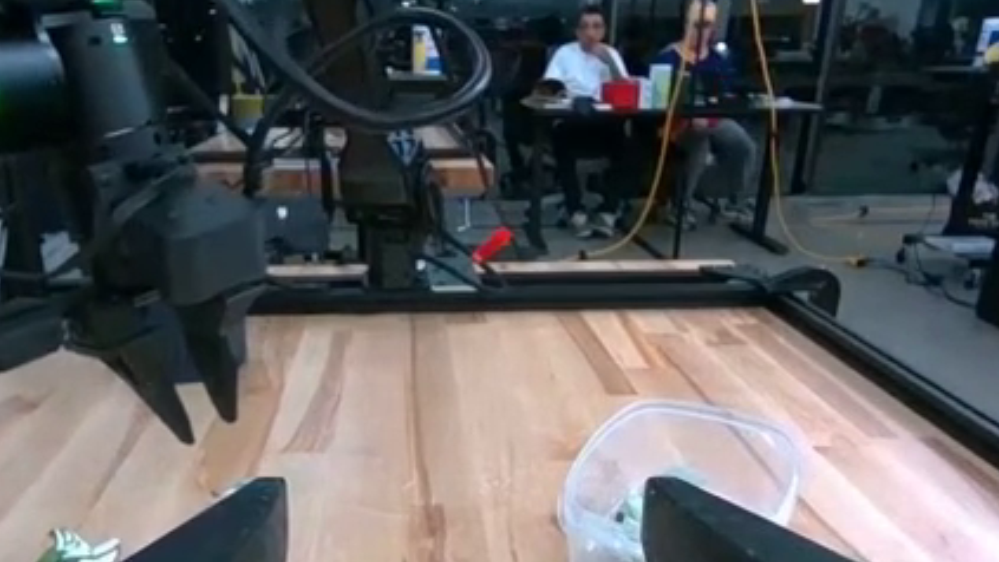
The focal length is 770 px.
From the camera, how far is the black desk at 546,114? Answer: 345.2 centimetres
